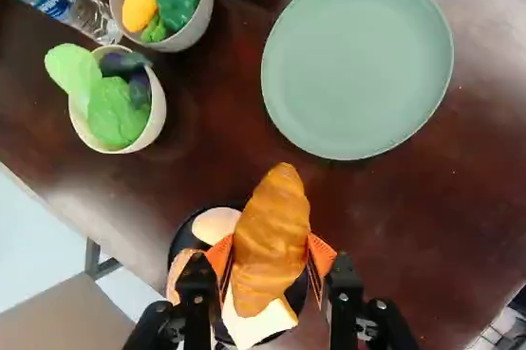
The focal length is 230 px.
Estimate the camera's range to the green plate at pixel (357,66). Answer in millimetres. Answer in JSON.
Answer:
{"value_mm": 323}
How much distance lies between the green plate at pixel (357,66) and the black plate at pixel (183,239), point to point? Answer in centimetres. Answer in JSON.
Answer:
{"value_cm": 39.3}
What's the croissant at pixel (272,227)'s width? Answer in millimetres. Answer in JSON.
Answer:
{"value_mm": 59}
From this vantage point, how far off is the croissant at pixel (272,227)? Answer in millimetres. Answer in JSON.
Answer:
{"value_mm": 173}
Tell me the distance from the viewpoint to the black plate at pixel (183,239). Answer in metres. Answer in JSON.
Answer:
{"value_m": 0.409}
